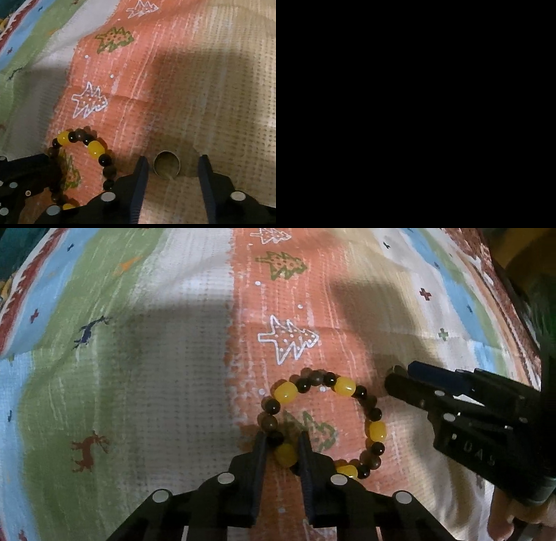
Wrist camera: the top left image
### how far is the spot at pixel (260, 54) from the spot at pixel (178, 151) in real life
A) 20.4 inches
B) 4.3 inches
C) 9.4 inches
B

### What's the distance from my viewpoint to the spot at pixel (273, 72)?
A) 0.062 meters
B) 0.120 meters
B

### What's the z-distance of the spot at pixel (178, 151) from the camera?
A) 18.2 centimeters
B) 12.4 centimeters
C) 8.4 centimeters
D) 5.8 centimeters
B

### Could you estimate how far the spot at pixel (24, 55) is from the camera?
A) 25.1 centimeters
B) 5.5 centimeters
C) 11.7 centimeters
A

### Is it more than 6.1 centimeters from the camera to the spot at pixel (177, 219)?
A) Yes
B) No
A

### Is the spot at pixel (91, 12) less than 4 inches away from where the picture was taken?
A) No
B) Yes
A

